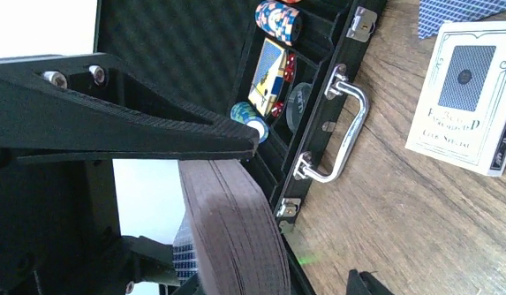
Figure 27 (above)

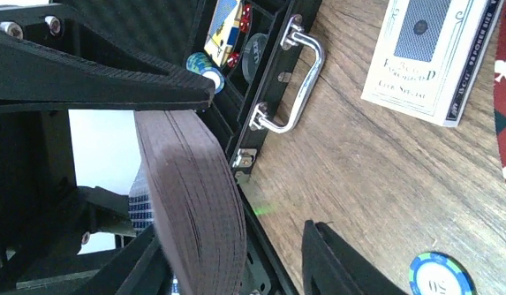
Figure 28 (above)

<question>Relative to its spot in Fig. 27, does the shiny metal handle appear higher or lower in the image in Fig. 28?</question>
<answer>Higher</answer>
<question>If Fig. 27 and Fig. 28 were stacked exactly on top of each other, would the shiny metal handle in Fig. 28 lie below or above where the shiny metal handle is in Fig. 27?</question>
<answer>Above</answer>
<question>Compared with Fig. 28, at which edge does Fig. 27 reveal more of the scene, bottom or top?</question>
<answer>Top</answer>
